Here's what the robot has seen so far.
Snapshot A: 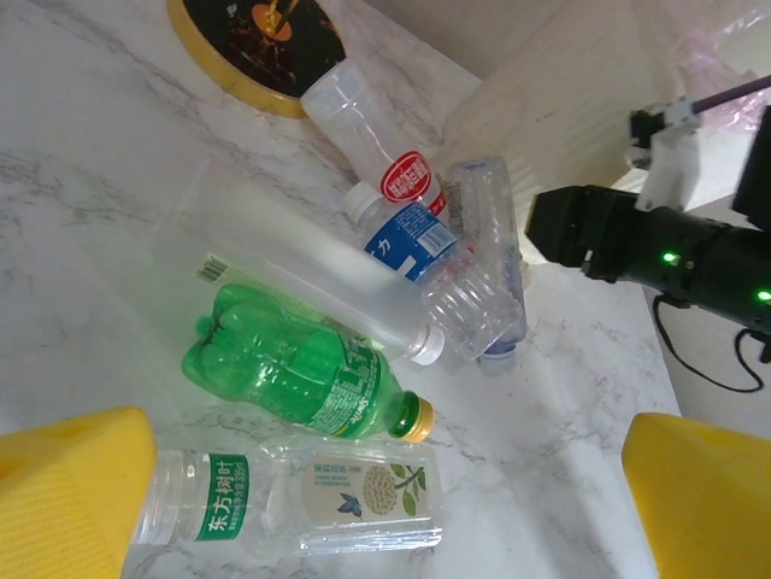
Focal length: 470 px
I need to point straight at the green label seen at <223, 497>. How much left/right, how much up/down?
Just 8 centimeters left and 12 centimeters down.

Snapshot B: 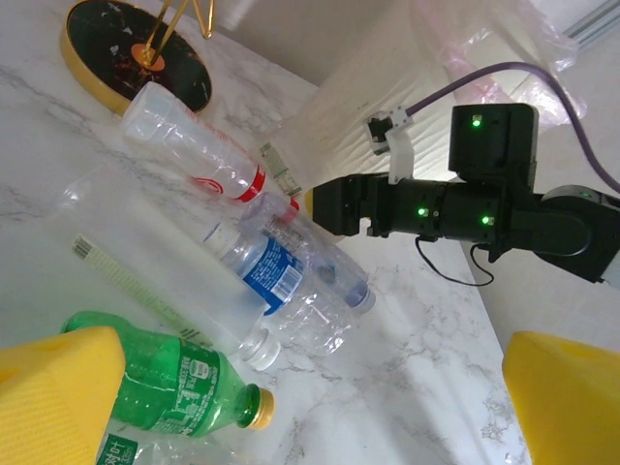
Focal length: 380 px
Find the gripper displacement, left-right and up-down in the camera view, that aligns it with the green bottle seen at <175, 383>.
Move 9 centimeters left and 13 centimeters down to align with the green bottle seen at <175, 383>.

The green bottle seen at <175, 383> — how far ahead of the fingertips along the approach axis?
9 centimeters forward.

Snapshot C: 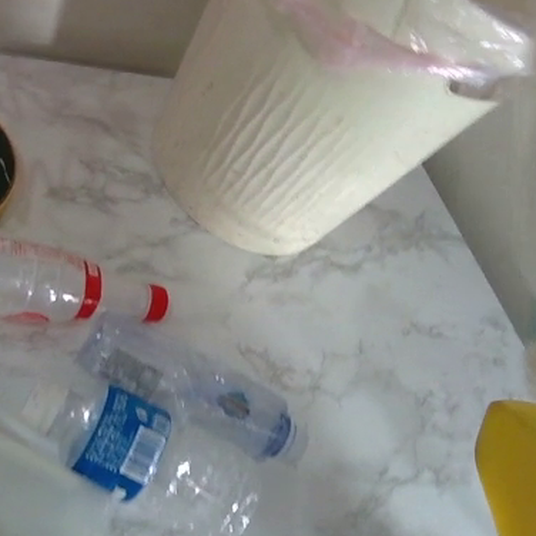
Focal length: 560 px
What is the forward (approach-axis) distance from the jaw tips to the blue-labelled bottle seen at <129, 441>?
About 17 centimeters, forward only.

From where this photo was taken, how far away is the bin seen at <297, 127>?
40 centimeters.

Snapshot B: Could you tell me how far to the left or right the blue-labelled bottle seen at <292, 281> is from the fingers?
It's 2 centimeters left.

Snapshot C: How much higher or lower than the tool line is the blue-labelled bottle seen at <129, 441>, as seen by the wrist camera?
About 19 centimeters down.

